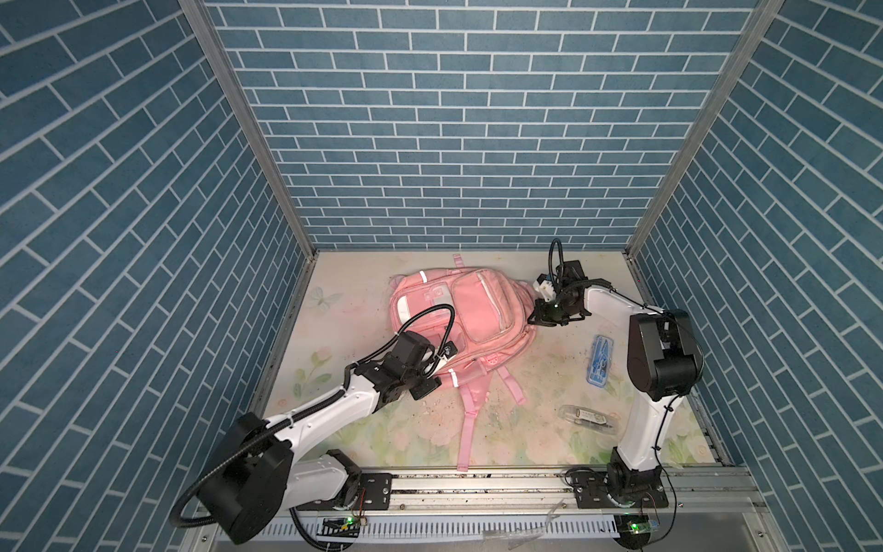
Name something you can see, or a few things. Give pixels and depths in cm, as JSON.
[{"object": "clear plastic pencil case", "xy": [604, 422], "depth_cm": 83.7}]
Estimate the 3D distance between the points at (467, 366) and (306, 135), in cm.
77.2
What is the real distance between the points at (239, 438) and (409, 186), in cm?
81.7
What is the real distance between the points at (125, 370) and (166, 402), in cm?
11.6
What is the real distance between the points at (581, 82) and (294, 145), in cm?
78.6
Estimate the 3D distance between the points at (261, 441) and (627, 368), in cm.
56.4
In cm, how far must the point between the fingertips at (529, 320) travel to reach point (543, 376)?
16.0
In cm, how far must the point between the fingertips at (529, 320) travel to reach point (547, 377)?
16.5
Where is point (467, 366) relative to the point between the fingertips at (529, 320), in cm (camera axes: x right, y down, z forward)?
-18.4, 11.2, -9.0
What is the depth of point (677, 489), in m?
0.770
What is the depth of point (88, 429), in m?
0.514
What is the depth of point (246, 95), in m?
0.855
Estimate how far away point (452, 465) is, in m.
0.789
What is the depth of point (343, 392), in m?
0.548
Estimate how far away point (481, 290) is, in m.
0.991
